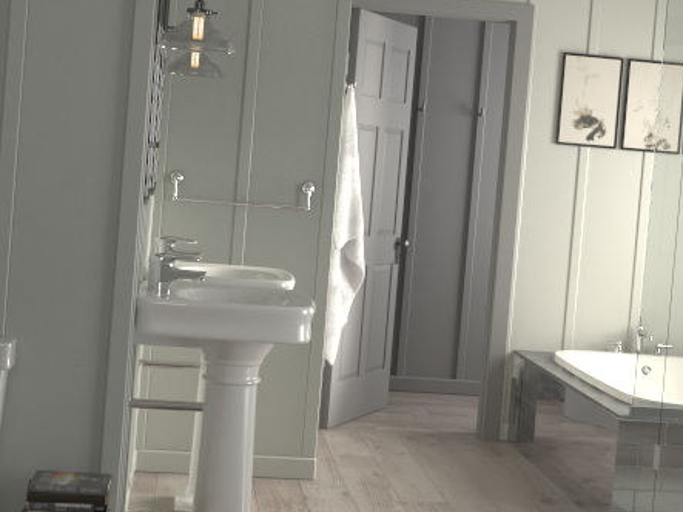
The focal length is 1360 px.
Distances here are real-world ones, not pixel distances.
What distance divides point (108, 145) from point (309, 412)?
2203 millimetres

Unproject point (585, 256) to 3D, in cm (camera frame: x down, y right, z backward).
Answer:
(0, 123, -689)

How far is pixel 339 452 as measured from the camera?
6.34m

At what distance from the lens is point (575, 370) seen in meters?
6.17

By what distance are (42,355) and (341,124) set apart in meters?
2.16

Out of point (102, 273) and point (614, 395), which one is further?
point (614, 395)

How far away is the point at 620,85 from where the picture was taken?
268 inches

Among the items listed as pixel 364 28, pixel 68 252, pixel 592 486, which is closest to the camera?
pixel 68 252

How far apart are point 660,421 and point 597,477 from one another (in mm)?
603

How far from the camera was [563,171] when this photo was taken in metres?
6.84

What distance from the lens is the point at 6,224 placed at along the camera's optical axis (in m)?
3.81

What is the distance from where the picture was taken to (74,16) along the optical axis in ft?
12.4

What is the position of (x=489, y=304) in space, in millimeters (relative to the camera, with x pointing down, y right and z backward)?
(244, 747, -6873)

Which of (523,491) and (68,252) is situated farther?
(523,491)

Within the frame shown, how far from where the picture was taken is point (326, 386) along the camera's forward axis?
6.84m

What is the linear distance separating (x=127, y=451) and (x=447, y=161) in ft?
13.1

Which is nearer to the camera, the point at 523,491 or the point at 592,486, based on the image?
the point at 592,486

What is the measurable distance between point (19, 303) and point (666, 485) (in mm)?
2370

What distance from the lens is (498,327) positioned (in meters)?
6.84

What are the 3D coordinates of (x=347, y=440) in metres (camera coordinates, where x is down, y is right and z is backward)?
(0.89, 0.03, -6.63)

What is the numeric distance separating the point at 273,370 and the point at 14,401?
1.97 meters

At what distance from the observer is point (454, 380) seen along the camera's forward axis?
26.8 ft

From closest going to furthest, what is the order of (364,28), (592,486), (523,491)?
(592,486) < (523,491) < (364,28)
